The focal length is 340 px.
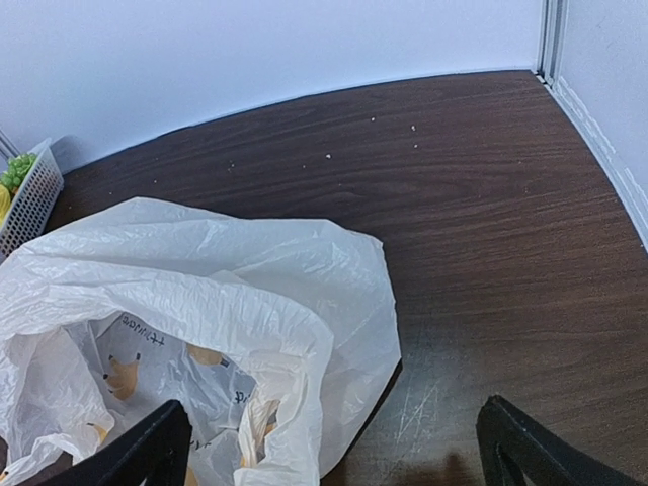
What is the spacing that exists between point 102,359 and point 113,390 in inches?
1.76

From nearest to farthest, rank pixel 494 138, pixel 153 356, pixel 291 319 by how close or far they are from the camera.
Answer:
pixel 291 319, pixel 153 356, pixel 494 138

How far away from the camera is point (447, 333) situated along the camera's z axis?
10.08 inches

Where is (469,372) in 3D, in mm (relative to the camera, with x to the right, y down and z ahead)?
(107, 99, 233)

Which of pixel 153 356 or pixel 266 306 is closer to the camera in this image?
pixel 266 306

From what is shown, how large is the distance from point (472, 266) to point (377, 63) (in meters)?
0.368

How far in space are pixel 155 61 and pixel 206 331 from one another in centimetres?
52.1

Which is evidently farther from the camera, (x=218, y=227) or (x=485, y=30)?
(x=485, y=30)

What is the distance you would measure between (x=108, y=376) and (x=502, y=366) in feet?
1.251

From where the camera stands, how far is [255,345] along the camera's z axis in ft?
0.588

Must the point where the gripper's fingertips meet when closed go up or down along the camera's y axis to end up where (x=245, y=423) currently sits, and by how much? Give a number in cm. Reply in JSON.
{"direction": "down", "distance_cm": 7.2}

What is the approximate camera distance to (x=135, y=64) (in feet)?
1.574

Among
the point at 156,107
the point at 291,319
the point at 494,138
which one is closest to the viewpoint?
the point at 291,319

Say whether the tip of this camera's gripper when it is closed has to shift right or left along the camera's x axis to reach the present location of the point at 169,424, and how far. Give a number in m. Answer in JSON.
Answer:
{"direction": "left", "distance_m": 0.047}

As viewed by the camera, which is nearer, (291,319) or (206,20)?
(291,319)

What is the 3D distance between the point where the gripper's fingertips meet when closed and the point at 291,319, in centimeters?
10.0

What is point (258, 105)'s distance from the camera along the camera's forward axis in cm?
53.4

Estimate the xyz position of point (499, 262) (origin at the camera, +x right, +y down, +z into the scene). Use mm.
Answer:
(151, 19, 278)

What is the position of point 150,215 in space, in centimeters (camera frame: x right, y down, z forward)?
(-15.2, -2.2, 26.5)

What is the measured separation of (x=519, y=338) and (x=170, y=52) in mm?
616

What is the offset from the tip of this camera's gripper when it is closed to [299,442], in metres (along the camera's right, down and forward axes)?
(-0.018, 0.056, 0.074)

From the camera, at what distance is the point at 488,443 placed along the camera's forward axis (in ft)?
0.274

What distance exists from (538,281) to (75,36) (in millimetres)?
765

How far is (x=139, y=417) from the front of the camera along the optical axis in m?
0.265

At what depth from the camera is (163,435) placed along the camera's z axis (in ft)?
0.250

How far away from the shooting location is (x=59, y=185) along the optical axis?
57.3cm

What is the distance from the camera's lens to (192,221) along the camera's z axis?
24.8 cm
